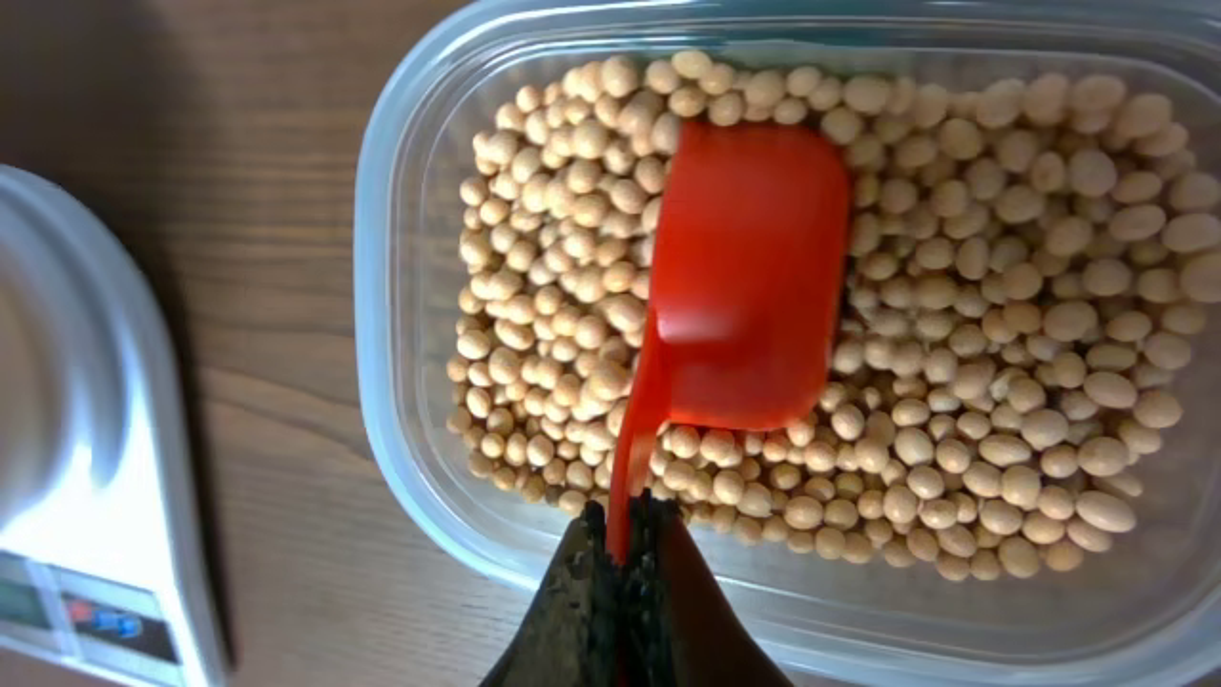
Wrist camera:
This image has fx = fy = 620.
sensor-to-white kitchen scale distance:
25.2cm
